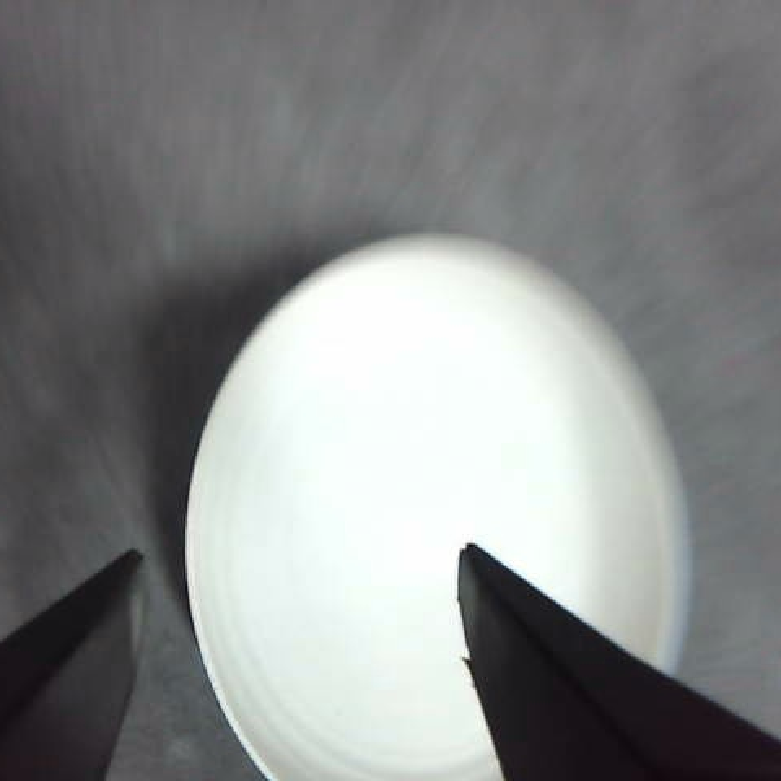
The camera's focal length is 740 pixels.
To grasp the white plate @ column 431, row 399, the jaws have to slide right.
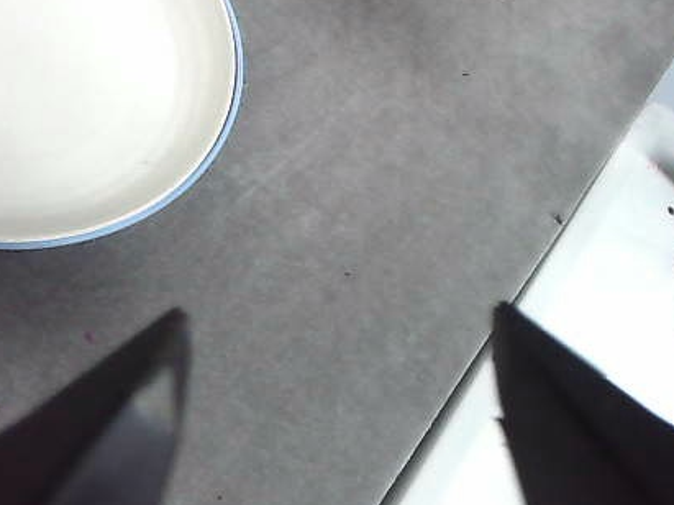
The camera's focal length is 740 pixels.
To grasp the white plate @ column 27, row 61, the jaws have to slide left.
